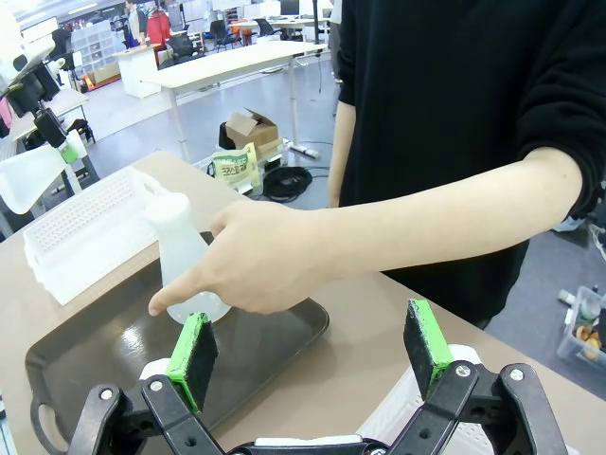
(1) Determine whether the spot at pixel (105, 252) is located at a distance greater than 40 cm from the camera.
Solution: yes
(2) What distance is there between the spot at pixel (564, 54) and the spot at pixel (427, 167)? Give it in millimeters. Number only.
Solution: 225
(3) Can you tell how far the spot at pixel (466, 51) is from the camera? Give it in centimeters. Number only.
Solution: 31.0
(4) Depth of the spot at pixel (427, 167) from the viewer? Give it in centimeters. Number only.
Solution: 40.9
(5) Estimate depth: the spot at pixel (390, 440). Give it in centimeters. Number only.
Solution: 31.5
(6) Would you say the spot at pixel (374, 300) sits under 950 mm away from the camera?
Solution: yes
